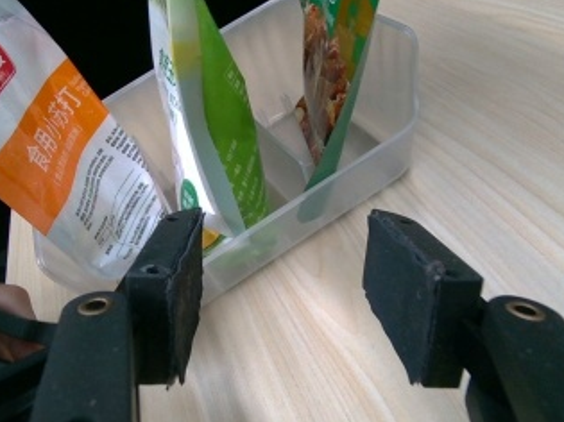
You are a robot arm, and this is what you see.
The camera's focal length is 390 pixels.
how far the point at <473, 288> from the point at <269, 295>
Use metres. 0.186 m
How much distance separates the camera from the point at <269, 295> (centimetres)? 25.0 cm
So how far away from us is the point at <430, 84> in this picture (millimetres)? 327 mm
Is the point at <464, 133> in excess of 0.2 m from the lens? Yes
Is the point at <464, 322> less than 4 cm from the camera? No
